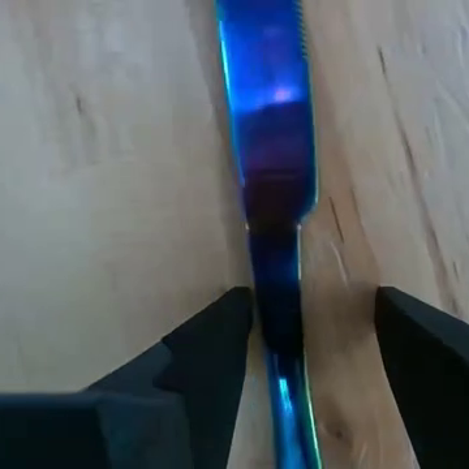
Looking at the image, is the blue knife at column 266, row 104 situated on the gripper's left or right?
Left

